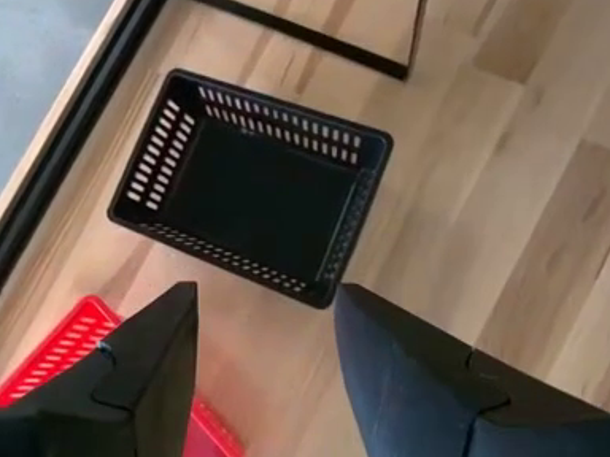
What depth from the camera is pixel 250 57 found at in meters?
0.397

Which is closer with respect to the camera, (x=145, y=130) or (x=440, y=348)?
(x=440, y=348)

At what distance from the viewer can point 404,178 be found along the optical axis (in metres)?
0.371

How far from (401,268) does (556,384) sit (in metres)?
0.114

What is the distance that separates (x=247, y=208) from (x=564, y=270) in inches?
8.31

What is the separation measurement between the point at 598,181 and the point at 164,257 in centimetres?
29.7

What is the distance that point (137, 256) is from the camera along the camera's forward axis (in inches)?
14.87

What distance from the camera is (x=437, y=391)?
2.74 inches

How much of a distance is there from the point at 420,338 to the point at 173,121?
314 millimetres

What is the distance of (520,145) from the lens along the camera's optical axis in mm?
368

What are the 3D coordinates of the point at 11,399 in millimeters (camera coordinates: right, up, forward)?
(-194, -114, 317)

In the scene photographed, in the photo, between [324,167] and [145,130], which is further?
[324,167]

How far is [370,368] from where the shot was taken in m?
0.090

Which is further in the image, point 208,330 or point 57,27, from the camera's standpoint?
point 57,27

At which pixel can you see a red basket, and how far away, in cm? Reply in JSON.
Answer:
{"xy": [61, 351], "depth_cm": 33.0}

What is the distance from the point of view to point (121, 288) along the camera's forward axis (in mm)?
375

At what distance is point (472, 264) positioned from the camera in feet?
1.173

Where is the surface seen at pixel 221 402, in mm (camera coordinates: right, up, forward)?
(-59, -121, 355)
